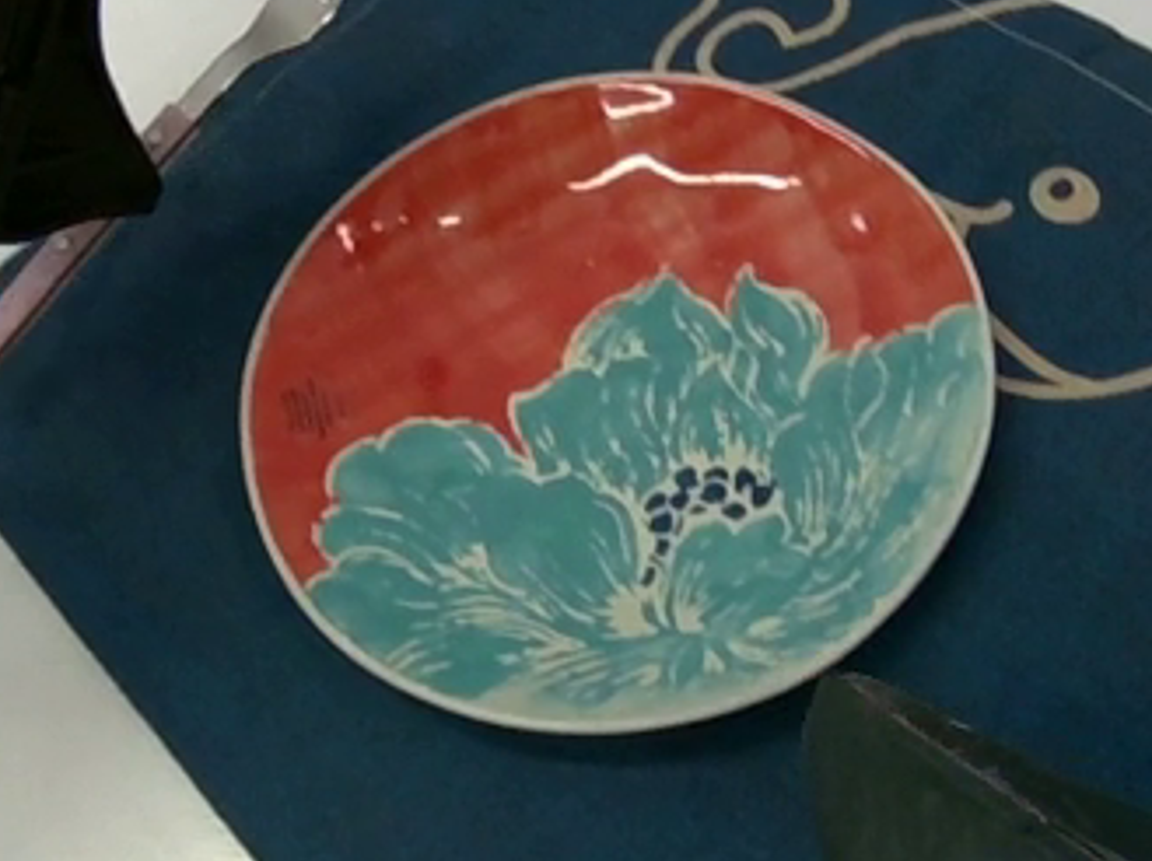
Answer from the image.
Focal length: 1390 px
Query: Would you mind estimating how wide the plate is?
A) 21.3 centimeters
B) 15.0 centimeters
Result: A) 21.3 centimeters
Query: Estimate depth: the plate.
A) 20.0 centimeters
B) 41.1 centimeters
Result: B) 41.1 centimeters
